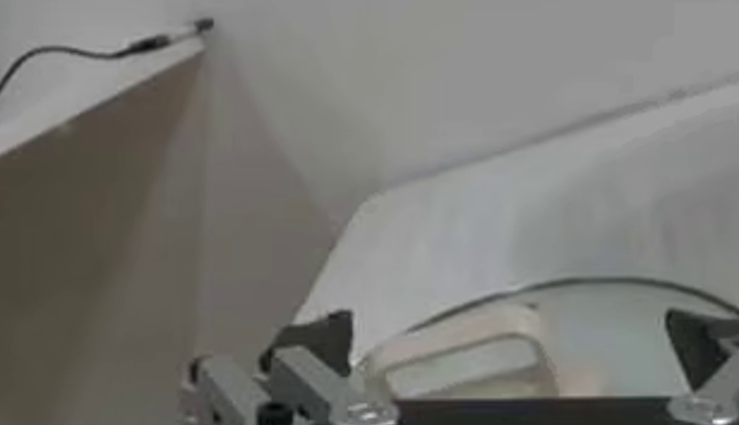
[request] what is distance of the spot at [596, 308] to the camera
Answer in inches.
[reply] About 18 in.
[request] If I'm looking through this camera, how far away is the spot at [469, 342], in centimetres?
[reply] About 35 cm.
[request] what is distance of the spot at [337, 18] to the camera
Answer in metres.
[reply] About 0.76 m.
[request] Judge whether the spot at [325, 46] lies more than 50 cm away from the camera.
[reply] Yes.
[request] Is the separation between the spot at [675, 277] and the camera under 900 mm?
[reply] Yes.
